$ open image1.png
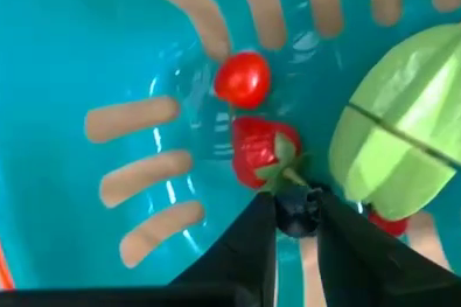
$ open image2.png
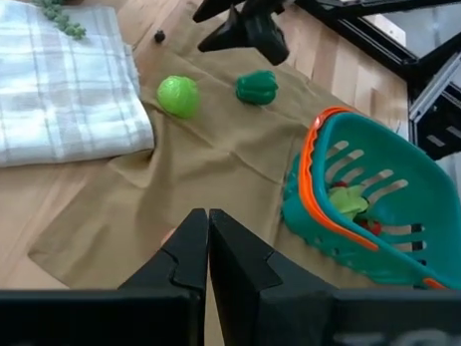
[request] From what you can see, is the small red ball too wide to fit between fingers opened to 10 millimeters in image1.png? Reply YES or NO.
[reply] YES
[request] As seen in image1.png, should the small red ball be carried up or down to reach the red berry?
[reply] Down
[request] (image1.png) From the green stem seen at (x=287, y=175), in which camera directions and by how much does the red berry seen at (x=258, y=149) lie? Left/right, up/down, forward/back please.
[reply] Left 13 millimeters, up 11 millimeters, back 2 millimeters
